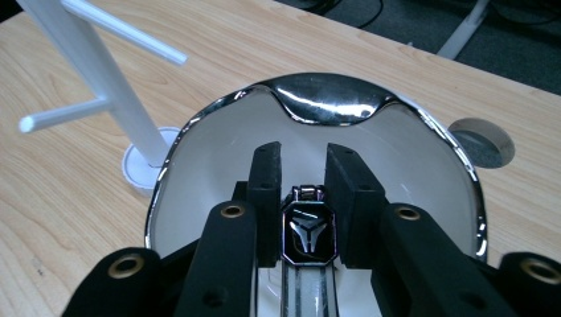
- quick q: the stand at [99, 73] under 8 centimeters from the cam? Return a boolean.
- False
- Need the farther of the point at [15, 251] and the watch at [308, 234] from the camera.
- The point at [15, 251]
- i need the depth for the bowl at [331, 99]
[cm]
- About 10.6 centimeters
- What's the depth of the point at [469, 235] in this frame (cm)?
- About 10.6 centimeters
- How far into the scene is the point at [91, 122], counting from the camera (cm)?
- About 26.7 centimeters
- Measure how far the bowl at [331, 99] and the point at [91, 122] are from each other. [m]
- About 0.252 meters
